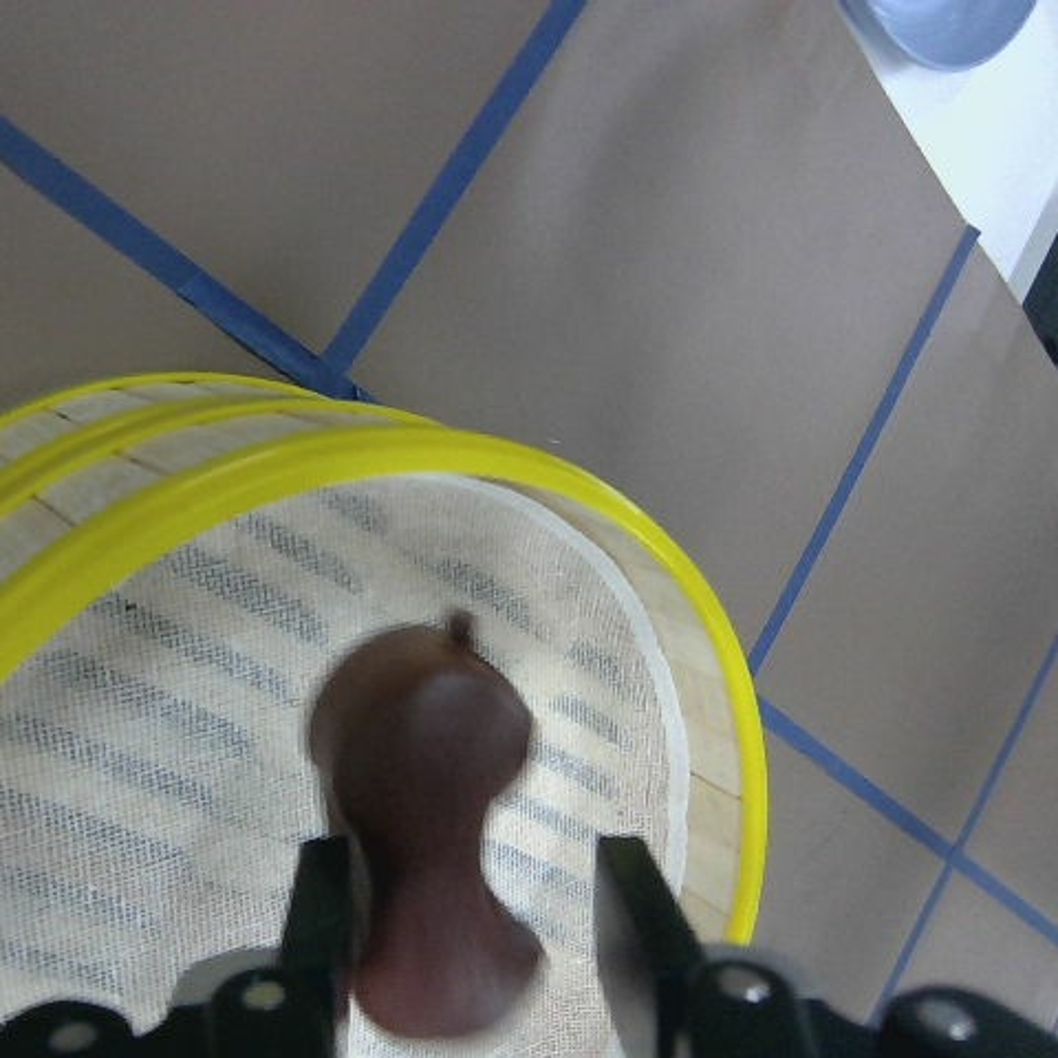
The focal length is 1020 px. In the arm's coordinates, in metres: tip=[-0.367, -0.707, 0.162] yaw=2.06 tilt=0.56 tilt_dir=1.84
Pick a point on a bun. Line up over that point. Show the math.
Bun: pixel (419, 792)
Spot straight below the gripper: (469, 895)
Gap right in the image: about -0.007 m
Gap up in the image: about 0.019 m
Image right, in the arm's axes = (cos(yaw), sin(yaw)) = (cos(2.06), sin(2.06)) = (-0.470, 0.883)
Image up, in the arm's axes = (-sin(yaw), cos(yaw)) = (-0.883, -0.470)
Move = gap right * image right + gap up * image up = -0.007 * (-0.470, 0.883) + 0.019 * (-0.883, -0.470) = (-0.013, -0.015) m
Goal = tip + move = (-0.367, -0.707) + (-0.013, -0.015) = (-0.380, -0.722) m
Length of the move = sqrt((-0.013)^2 + (-0.015)^2) = 0.01985 m
Already lined up (within 0.02 m)? 0.01985 < 0.02, so yes
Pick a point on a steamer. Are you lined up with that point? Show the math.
Steamer: pixel (234, 472)
Spot straight below the gripper: (469, 895)
Gap right in the image: about -0.019 m
Gap up in the image: about 0.064 m
Image right, in the arm's axes = (cos(yaw), sin(yaw)) = (cos(2.06), sin(2.06)) = (-0.470, 0.883)
Image up, in the arm's axes = (-sin(yaw), cos(yaw)) = (-0.883, -0.470)
Move = gap right * image right + gap up * image up = -0.019 * (-0.470, 0.883) + 0.064 * (-0.883, -0.470) = (-0.048, -0.047) m
Goal = tip + move = (-0.367, -0.707) + (-0.048, -0.047) = (-0.415, -0.754) m
Length of the move = sqrt((-0.048)^2 + (-0.047)^2) = 0.067 m
Lined up (within 0.02 m)? 0.067 >= 0.02, so no
